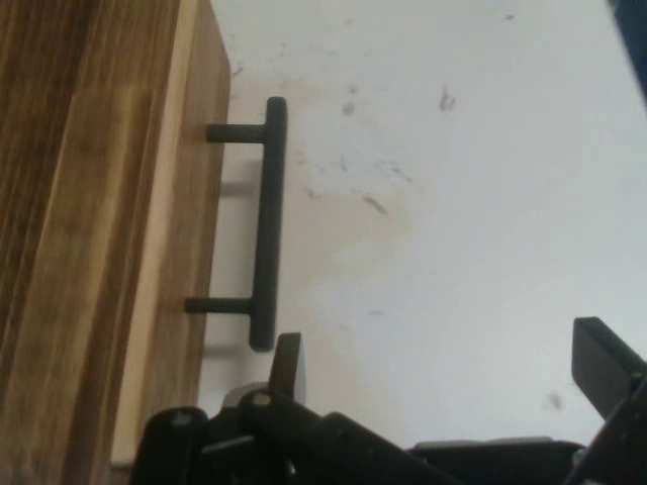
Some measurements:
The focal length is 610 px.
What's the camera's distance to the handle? 416 mm
